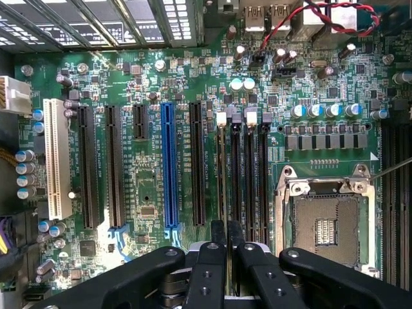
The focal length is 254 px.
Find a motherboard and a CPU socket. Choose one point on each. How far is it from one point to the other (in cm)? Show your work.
Motherboard: pixel (149, 89), depth ~ 19.1 cm
CPU socket: pixel (325, 226), depth ~ 19.2 cm
Gap in the image plane ~ 17.0 cm
Depth gap = 19.2 - 19.1 = 0.1 cm
Straight-line distance = sqrt(gap in the image plane**2 + depth gap**2) = sqrt(17.0**2 + 0.1**2) = 17.0 cm
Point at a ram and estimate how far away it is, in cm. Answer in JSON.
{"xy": [222, 174], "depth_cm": 18.8}
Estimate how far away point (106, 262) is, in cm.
19.5
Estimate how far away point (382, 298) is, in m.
0.07
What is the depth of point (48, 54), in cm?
19.0
